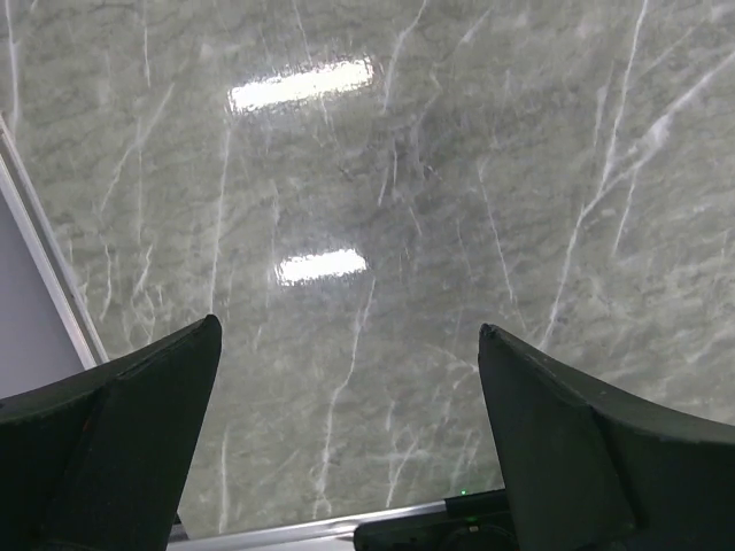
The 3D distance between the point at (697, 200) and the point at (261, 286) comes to 0.293m.
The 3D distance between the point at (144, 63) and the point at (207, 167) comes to 0.066m.
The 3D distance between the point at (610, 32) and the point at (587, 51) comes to 0.015m.
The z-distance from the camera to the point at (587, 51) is 0.259m.
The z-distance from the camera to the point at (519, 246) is 0.298m.
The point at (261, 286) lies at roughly 0.306m from the camera.
